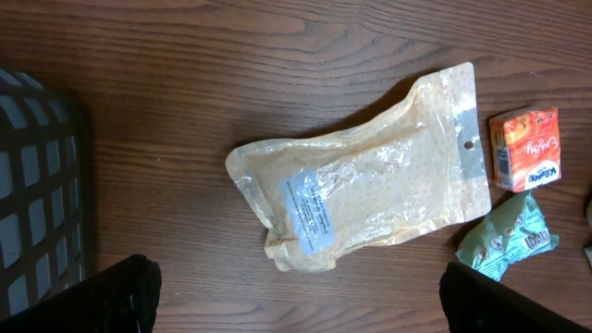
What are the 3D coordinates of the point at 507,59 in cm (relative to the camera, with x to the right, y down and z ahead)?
(20.4, -10.4, 28.8)

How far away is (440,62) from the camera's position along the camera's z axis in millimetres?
281

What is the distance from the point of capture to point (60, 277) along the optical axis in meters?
0.211

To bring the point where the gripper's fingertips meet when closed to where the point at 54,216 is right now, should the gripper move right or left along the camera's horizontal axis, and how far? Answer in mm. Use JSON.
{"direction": "left", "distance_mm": 161}

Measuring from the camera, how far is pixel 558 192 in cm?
33.1

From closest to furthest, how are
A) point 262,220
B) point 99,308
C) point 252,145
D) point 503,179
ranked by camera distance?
point 99,308
point 252,145
point 262,220
point 503,179

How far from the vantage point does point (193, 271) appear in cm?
30.2

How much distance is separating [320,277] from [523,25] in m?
0.318

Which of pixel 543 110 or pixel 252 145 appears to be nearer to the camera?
pixel 252 145

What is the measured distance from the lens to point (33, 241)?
17.5 centimetres

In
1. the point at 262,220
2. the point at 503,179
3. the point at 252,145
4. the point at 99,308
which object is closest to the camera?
the point at 99,308

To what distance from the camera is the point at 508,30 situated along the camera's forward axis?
0.925ft

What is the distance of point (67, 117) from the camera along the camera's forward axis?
0.718 ft

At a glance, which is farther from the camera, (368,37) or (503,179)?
(503,179)

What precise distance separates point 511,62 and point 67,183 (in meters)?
0.401

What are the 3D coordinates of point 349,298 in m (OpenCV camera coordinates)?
(0.058, 0.145, 0.331)

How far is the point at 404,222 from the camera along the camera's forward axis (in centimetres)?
29.1

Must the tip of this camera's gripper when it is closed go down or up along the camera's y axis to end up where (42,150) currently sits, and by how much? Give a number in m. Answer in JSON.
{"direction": "up", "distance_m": 0.044}

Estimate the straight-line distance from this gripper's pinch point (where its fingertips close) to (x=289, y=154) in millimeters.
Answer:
165

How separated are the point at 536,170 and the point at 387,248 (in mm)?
161

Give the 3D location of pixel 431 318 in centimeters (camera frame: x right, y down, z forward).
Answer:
(15.9, 17.9, 35.2)

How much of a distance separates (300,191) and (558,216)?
0.309m

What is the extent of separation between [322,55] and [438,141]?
0.131 metres

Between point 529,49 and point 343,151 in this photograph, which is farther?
point 529,49

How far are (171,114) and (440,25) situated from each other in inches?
10.10

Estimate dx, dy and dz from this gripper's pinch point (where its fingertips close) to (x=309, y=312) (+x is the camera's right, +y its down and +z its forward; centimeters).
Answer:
(1.5, 12.6, 23.4)

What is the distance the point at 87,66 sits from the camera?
247mm
